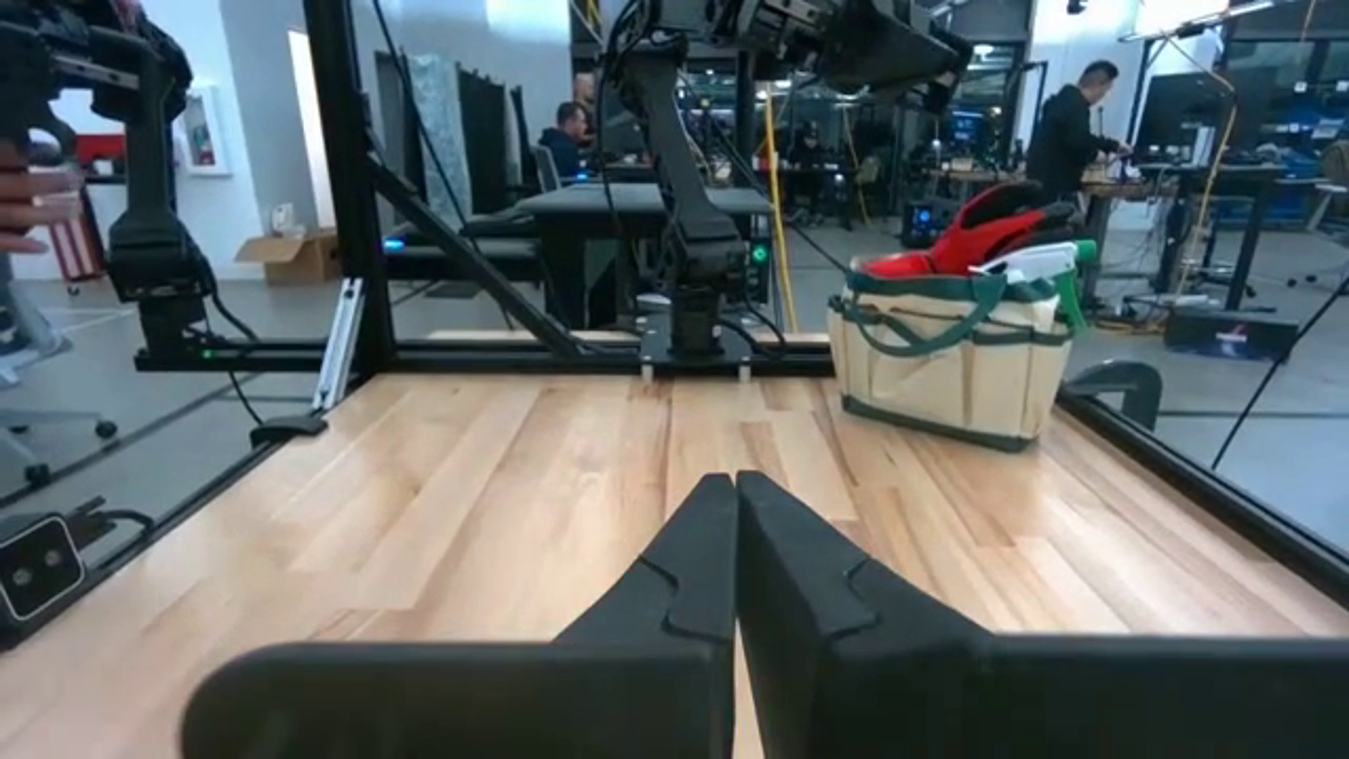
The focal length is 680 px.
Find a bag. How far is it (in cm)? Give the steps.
Position in the image: (953, 344)
Edge pixels: (831, 344), (1065, 370)
Span in pixels = sqrt((1065 - 831)^2 + (370 - 344)^2) = 235 px
Physical span: about 19.6 cm
Depth = focal length * physical span / span in pixels = 680 * 19.6 / 235 = 56.7 cm
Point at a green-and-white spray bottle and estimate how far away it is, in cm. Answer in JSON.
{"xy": [1046, 262], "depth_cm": 55.4}
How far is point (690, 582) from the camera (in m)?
0.068
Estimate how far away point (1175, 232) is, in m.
4.315
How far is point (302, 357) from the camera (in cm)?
77.8
